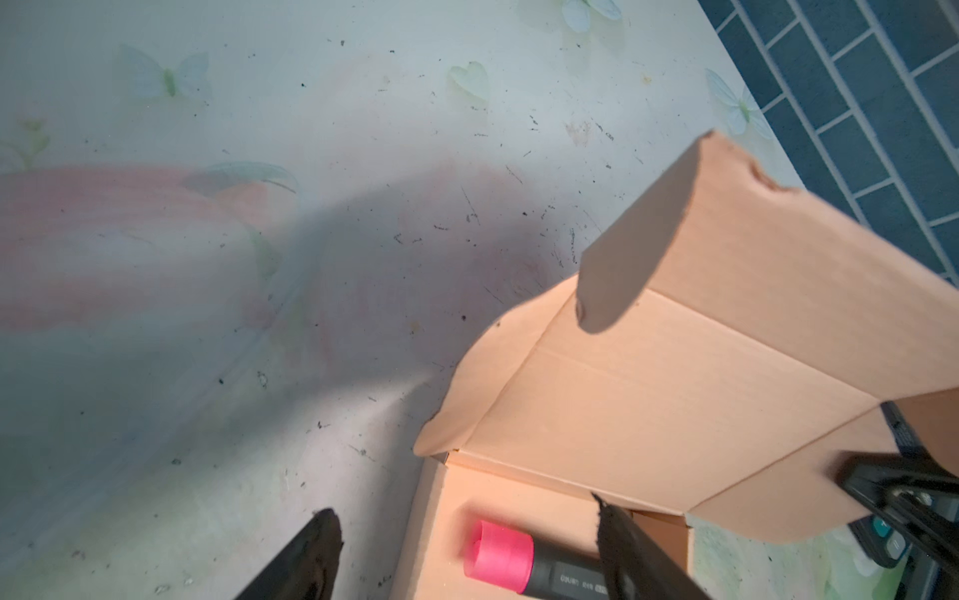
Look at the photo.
In the tool frame, what's the up-or-down component of the offset to the paper box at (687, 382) from the tool axis?
-> up by 1.2 centimetres
Quick check: fingertips to the paper box, along the approach axis, how far?
a. 8.0 centimetres
b. 4.0 centimetres
c. 16.0 centimetres
-> b
Does the paper box sit on the left-hand side of the gripper in this picture?
a. Yes
b. No
-> b
